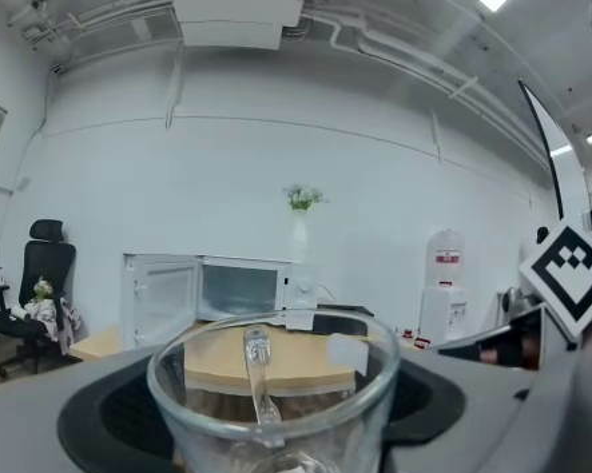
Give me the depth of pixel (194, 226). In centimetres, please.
136 cm

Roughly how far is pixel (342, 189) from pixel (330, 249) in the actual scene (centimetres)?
50 cm

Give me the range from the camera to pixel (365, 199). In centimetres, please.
166 cm

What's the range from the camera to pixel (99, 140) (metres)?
1.25 m

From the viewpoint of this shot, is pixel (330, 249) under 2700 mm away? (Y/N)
Y

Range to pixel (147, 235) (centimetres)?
128 cm

